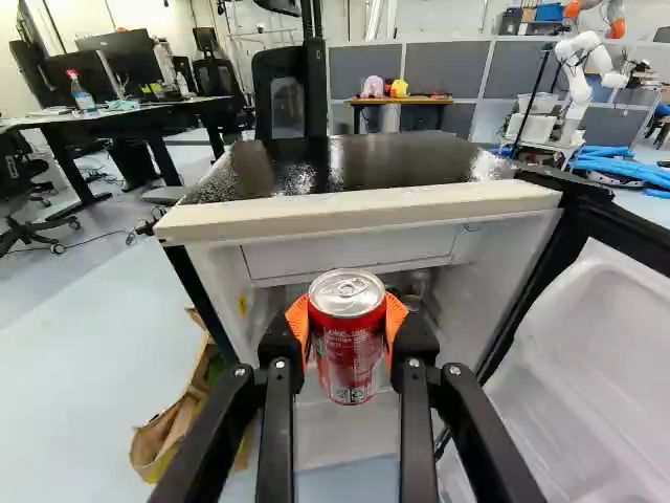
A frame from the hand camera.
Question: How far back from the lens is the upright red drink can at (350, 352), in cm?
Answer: 17.5 centimetres.

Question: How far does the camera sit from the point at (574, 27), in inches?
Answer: 99.6 inches.

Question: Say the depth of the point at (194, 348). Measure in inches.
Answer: 41.4 inches.

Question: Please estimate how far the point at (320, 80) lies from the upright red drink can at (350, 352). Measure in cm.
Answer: 80.4 centimetres.

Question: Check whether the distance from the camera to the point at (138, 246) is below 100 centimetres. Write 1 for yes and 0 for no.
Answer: 0

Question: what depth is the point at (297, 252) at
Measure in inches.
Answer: 14.1 inches.

